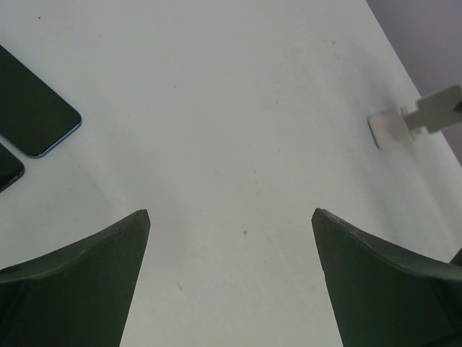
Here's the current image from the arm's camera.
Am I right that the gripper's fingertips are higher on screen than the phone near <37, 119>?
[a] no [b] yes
a
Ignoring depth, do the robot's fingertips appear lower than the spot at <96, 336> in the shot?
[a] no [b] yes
a
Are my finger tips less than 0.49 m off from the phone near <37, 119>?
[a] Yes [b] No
a
